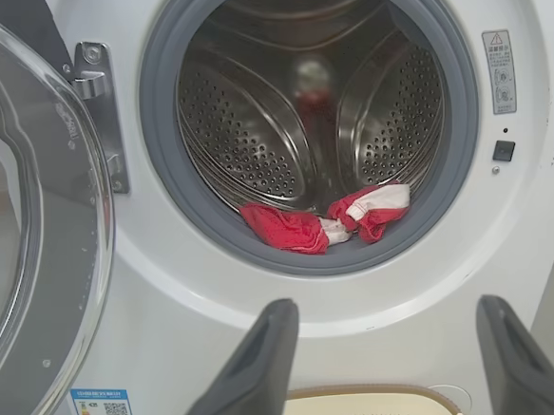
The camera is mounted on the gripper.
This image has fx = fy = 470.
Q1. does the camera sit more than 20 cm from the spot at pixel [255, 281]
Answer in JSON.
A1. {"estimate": true}

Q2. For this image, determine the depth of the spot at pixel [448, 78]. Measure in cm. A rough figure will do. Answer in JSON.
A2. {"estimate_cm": 44}

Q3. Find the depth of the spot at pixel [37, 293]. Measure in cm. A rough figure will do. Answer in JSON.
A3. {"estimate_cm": 38}

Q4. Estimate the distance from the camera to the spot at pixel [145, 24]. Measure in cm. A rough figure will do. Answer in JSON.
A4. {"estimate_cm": 45}

